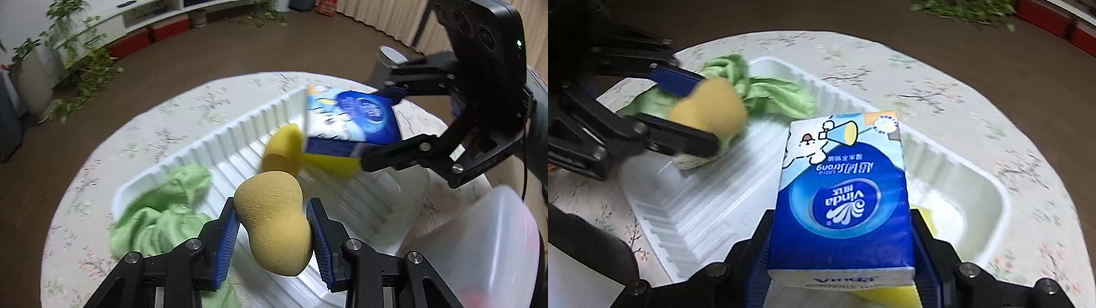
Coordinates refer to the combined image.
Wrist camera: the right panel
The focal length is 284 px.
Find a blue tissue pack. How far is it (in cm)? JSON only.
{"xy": [842, 198], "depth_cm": 10.4}
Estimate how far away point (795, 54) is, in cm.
33.1
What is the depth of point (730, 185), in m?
0.224
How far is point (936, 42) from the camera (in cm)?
116.1
